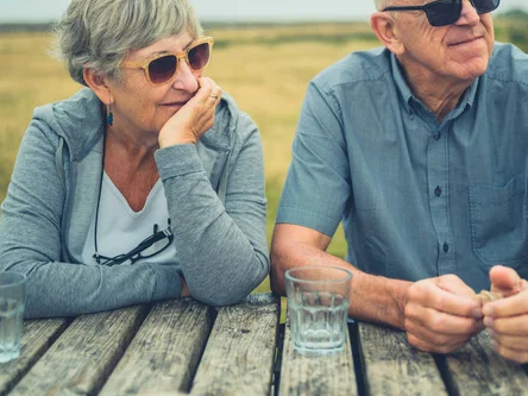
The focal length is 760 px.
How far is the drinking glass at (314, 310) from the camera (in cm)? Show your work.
Edge pixels: (318, 265), (318, 355)
Actual size ≈ 25.1 cm
Size in pixels = 355 - 265 = 90 px
Depth = focal length × actual size / size in pixels = 760 × 25.1 / 90 = 212.0 cm
